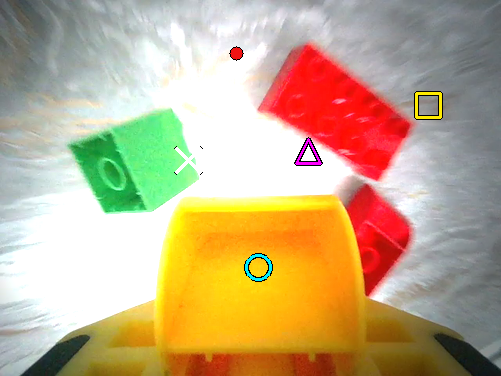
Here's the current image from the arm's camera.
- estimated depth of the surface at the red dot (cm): 13
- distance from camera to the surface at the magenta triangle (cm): 15
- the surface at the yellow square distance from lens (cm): 16
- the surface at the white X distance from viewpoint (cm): 12
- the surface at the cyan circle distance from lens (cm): 7
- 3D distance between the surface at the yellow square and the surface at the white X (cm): 13
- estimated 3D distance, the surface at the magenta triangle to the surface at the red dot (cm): 6
